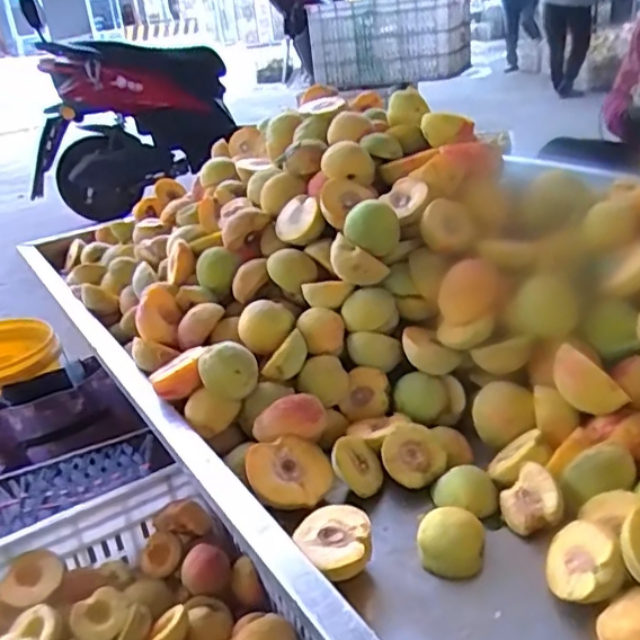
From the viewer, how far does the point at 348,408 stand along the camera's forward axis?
0.700 meters

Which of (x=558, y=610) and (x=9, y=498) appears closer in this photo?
(x=558, y=610)

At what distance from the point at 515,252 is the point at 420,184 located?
0.135 meters

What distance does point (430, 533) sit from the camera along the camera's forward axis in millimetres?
518

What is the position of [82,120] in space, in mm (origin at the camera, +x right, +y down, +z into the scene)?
(-969, -817, 2682)

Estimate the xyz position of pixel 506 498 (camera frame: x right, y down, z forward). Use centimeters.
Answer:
(16.0, 15.3, 56.2)

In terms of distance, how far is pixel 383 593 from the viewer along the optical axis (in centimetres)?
50.4

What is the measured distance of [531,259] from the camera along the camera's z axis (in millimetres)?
691

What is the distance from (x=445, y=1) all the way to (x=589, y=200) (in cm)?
153.4

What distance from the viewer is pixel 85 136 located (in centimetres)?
272.3

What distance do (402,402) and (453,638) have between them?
26.9 cm

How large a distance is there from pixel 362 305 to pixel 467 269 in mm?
125

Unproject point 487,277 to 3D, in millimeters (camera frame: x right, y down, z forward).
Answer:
(171, -43, 671)

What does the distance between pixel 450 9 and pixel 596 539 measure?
1976 mm

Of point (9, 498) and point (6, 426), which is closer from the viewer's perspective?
point (9, 498)

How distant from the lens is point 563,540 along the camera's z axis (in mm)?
492

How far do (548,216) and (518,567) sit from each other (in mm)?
420

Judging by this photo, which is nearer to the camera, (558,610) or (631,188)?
(558,610)

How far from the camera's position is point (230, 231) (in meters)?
0.816

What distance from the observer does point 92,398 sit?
3.615 feet

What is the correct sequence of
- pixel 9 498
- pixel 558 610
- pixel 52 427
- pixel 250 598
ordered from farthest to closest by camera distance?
1. pixel 52 427
2. pixel 9 498
3. pixel 250 598
4. pixel 558 610

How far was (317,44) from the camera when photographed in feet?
7.640

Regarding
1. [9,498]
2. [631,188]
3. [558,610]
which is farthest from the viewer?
[9,498]
